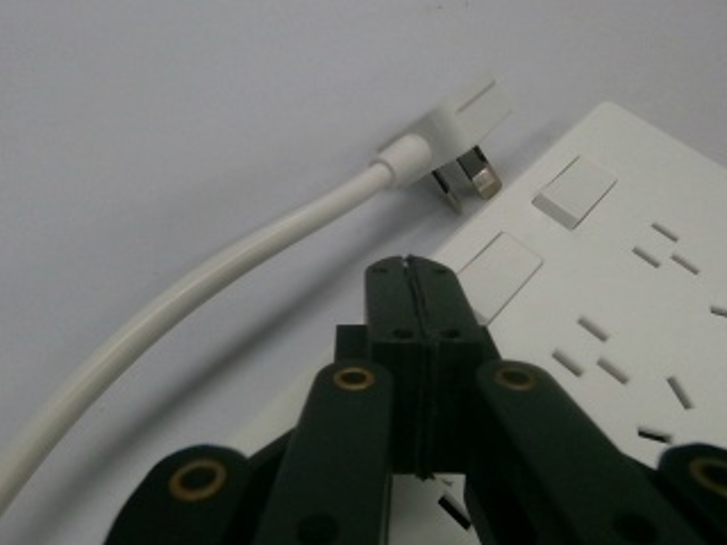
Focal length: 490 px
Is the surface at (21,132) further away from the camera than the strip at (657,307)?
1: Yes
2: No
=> 1
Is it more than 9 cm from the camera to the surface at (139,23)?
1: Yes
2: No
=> 1
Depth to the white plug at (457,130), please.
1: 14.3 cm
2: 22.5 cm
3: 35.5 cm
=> 1
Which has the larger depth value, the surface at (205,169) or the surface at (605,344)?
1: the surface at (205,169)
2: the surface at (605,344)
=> 1
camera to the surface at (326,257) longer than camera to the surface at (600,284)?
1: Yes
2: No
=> 1
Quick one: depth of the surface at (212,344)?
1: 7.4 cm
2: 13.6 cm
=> 2
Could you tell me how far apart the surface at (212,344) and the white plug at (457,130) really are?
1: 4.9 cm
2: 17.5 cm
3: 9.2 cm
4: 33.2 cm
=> 3
